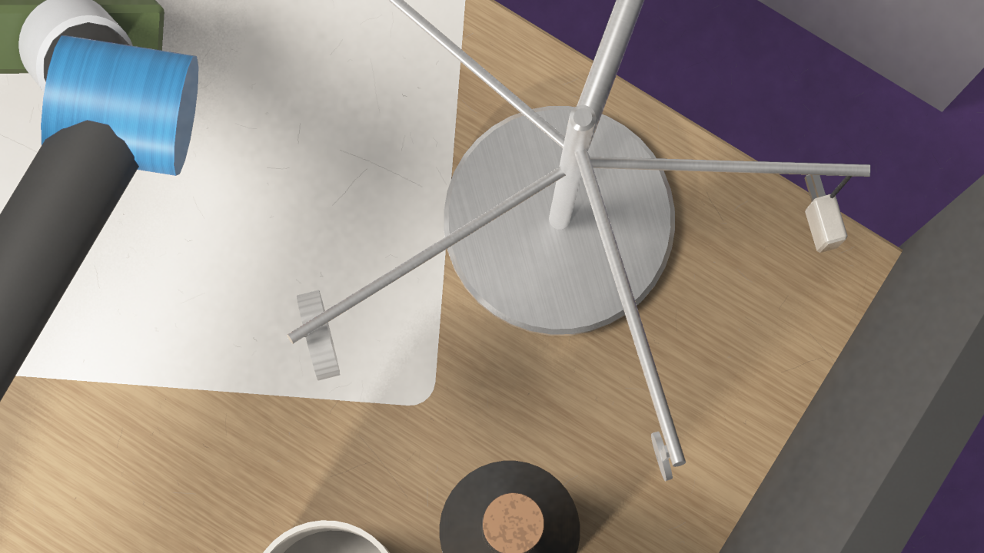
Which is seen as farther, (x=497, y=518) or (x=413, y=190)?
(x=413, y=190)

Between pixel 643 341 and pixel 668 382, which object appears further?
pixel 668 382

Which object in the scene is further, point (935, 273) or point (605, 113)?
point (605, 113)

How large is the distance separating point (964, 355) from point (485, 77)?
1.334ft

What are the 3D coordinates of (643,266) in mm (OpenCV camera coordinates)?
(92, -6, 1587)

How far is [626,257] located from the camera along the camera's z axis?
158.8cm

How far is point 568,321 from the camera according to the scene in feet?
5.19

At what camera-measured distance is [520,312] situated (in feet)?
5.19

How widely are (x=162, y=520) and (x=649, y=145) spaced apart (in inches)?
14.89

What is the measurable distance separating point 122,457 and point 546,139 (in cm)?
32.5

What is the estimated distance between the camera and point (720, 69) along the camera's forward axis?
96.45 inches

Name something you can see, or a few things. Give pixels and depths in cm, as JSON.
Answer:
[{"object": "plug", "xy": [824, 216], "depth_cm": 146.1}, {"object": "key", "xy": [662, 455], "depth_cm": 130.8}]

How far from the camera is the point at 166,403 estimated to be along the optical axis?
5.211ft

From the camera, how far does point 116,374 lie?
5.217 ft

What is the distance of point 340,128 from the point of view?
161.1 cm

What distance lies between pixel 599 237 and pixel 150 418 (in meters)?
0.30

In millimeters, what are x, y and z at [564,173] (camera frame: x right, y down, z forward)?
(39, -56, 1396)

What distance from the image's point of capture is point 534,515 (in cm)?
128.1
